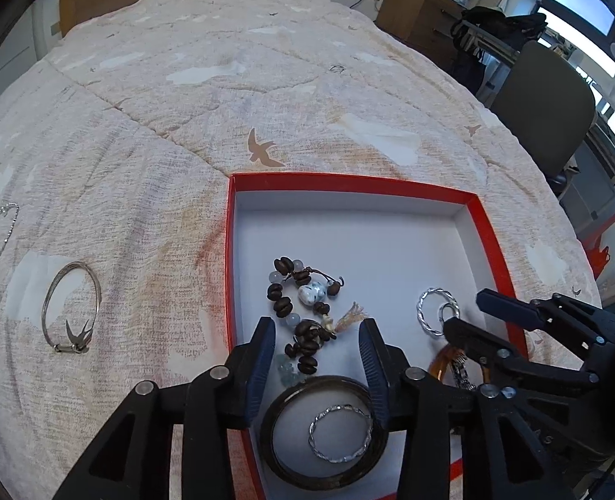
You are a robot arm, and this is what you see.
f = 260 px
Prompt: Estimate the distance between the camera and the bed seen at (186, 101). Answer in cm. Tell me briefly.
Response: Maybe 23.9 cm.

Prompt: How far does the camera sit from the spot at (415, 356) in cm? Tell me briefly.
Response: 15.4 cm.

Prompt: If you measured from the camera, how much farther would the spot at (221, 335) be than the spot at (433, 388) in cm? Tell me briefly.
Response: Estimated 6.8 cm.

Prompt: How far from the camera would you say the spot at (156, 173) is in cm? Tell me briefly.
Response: It's 17.8 cm away.

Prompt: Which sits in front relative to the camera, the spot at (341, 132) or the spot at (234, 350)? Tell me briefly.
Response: The spot at (234, 350) is the nearer one.

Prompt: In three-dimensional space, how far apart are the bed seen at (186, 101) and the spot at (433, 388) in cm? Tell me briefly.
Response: Looks like 33.3 cm.

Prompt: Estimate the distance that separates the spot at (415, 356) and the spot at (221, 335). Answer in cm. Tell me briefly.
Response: Around 12.7 cm.

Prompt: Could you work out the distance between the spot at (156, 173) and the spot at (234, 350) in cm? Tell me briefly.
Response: Somewhere around 16.5 cm.

